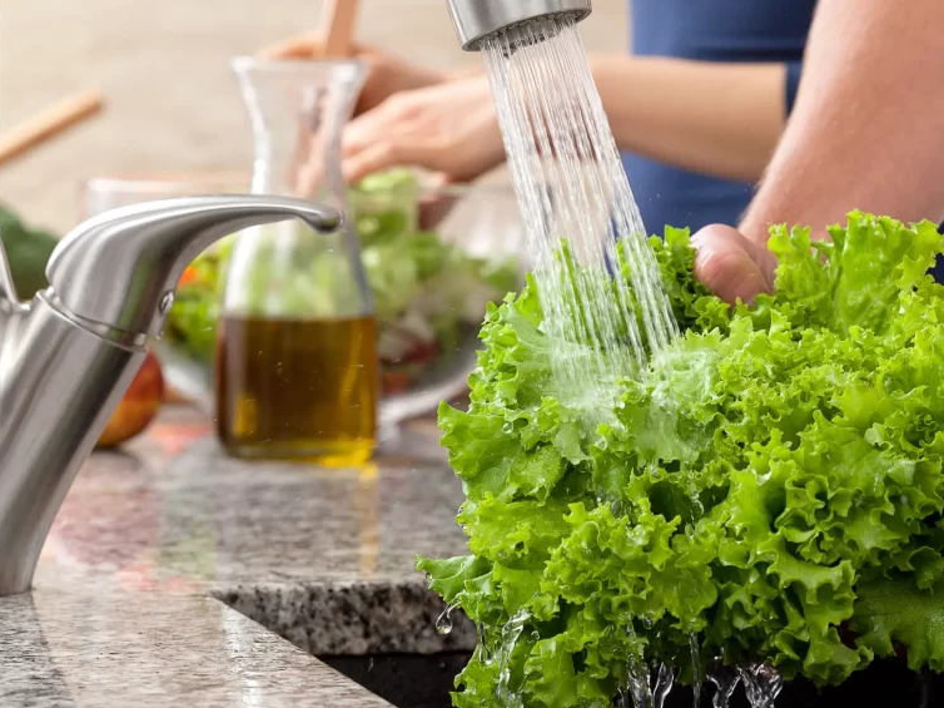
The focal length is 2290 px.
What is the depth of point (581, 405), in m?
0.85
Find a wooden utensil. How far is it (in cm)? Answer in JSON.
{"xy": [45, 125], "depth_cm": 167.0}
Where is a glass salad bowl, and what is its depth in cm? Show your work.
Location: (401, 270)
Endpoints: (89, 212), (520, 277)
Span in pixels = √((520 - 89)² + (277 - 212)²) = 436 px
True span ≈ 27.6 cm
Depth = focal length · true span / span in pixels = 2290 · 27.6 / 436 = 145.0 cm
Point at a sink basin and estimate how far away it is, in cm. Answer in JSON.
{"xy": [799, 698], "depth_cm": 107.0}
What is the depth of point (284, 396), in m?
1.33
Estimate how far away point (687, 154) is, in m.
1.52
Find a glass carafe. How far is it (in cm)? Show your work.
Location: (298, 286)
Endpoints: (298, 62), (298, 459)
Span in pixels = 459 - 62 = 397 px
True span ≈ 23.1 cm
Depth = focal length · true span / span in pixels = 2290 · 23.1 / 397 = 133.2 cm
